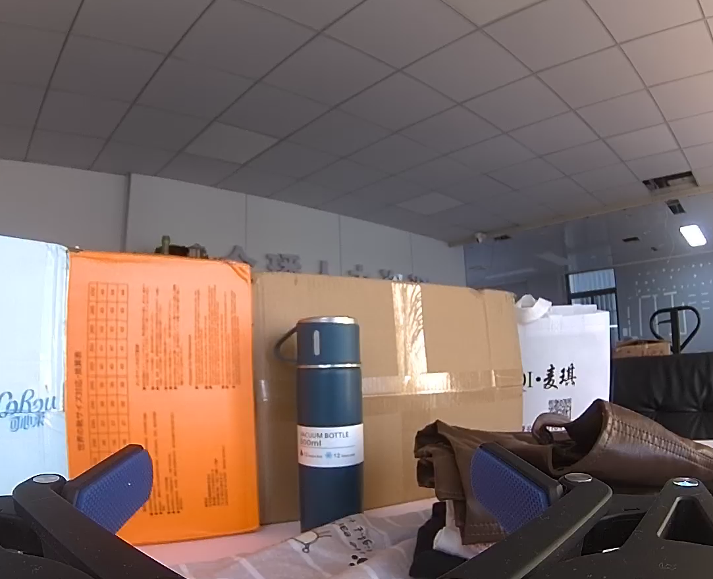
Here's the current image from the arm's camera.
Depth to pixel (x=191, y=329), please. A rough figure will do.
18 in.

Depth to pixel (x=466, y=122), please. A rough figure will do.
135 in.

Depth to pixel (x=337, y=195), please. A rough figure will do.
190 in.

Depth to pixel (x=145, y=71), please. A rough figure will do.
100 in.

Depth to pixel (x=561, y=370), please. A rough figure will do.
31 in.

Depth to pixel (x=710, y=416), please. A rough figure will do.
53 in.

